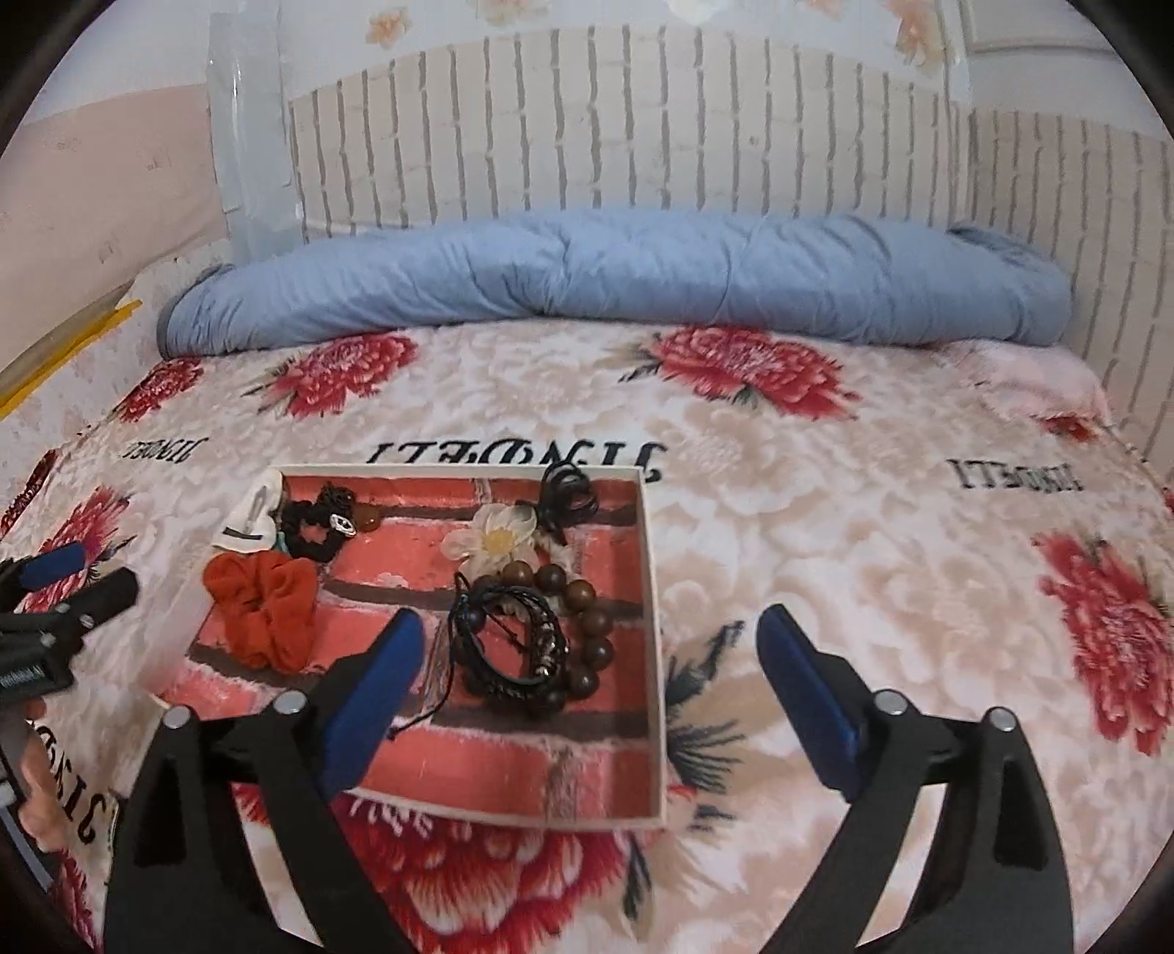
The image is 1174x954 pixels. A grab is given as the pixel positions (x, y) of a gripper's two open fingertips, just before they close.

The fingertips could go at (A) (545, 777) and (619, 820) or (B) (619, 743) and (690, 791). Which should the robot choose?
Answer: B

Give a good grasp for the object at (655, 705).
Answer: [[620, 730], [688, 772]]

